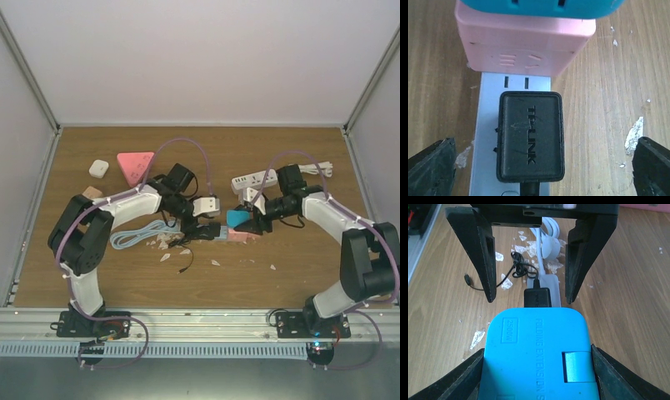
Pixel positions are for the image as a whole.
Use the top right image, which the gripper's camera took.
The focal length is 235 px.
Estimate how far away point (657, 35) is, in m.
0.210
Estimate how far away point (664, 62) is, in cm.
20.2
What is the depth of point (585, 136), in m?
0.170
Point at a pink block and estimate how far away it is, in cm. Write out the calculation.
Pixel: (525, 46)
Endpoints: (459, 33), (577, 51)
Apparent size = sqrt((577 - 459)**2 + (51 - 33)**2) = 119 px
True size ~ 5.4 cm
Distance = focal length * true size / apparent size = 235 * 5.4 / 119 = 10.7 cm
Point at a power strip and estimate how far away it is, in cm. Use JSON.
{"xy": [488, 103], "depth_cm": 14.0}
